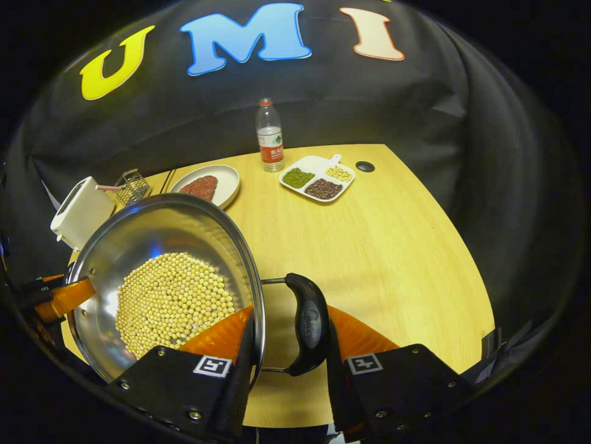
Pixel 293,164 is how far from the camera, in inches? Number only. 20.2
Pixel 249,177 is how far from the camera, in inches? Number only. 20.6
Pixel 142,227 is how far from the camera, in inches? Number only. 7.4
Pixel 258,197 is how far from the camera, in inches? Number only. 18.3
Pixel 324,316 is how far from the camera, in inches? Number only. 4.1
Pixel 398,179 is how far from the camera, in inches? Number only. 18.7
